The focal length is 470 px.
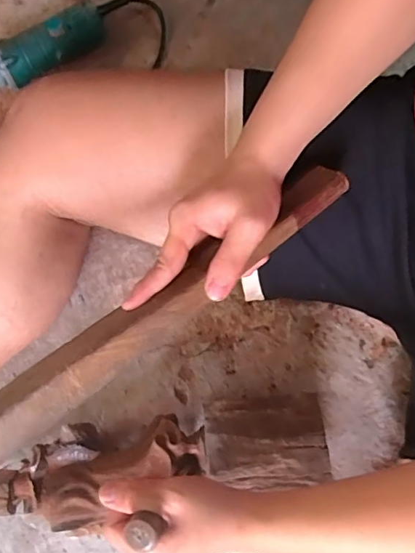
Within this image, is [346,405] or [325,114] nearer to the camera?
[325,114]

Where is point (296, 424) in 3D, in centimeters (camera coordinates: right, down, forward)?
(8.5, 14.7, 45.2)

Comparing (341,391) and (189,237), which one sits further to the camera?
(341,391)

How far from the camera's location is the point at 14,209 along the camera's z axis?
1.453 feet

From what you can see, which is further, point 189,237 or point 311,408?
point 311,408

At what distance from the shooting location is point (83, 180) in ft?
1.467

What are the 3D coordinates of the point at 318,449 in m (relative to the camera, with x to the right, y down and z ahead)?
(0.103, 0.166, 0.436)

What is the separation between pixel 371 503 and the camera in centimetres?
32.6

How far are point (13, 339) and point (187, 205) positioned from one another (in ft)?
0.829

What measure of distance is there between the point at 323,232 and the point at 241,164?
12.1 centimetres

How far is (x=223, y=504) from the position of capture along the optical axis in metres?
0.334

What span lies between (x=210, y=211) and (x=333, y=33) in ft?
0.493

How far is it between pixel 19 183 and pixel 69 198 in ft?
0.149

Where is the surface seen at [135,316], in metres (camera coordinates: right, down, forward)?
(-0.053, 0.031, 0.337)

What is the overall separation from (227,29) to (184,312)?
0.497 m

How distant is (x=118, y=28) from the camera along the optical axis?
65.0cm

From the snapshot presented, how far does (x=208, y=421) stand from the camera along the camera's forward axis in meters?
0.461

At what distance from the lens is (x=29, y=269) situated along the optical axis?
1.516ft

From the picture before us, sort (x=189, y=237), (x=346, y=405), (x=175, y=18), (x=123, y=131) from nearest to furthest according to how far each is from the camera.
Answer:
(x=189, y=237)
(x=123, y=131)
(x=346, y=405)
(x=175, y=18)

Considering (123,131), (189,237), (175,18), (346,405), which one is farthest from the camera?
(175,18)

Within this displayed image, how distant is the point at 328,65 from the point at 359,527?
33.1 cm

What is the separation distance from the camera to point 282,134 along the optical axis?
0.365 m

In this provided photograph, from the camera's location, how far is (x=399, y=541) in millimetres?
310
